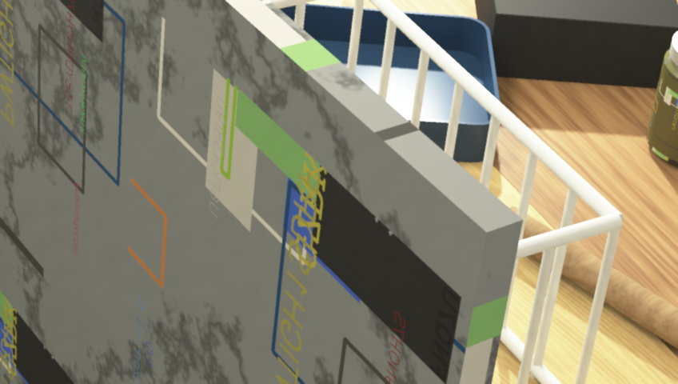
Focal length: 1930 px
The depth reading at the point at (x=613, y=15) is 1.68 meters.
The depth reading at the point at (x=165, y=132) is 1.05 meters.
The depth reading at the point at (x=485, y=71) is 1.67 meters.
